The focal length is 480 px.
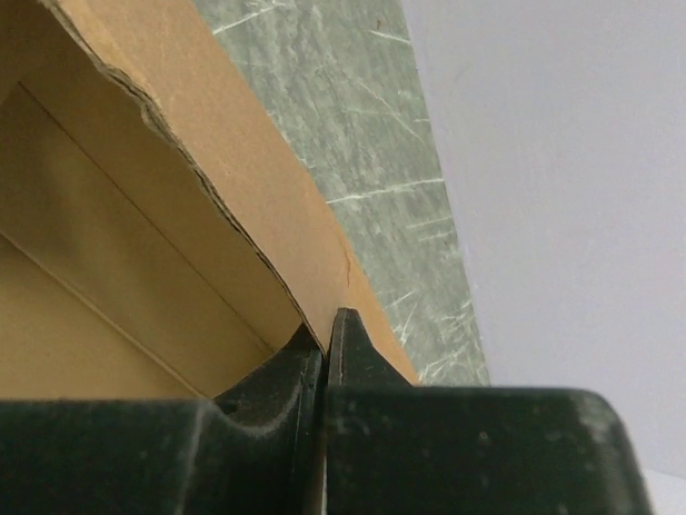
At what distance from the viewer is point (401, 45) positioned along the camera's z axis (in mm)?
484

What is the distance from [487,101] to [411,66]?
86 mm

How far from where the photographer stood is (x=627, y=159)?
16.82 inches

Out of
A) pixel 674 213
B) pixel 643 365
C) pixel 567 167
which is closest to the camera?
pixel 674 213

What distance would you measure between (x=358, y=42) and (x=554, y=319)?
37.5 cm

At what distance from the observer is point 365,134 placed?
1.464 ft

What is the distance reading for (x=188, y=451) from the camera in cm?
3.2

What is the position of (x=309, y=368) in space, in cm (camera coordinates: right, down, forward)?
(-0.6, 2.1, 9.4)

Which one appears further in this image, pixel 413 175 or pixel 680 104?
pixel 413 175

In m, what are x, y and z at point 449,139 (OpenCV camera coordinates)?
(0.118, -0.131, 0.532)

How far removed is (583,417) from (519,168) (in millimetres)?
505

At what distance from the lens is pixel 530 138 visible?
47.5 centimetres

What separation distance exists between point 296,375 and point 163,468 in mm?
58

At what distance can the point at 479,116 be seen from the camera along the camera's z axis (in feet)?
1.632

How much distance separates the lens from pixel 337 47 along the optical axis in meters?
0.416

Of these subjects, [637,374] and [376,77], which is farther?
[637,374]

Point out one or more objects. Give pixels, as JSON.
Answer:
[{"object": "box wall", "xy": [241, 181]}]

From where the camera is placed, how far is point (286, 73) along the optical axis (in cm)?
37.6
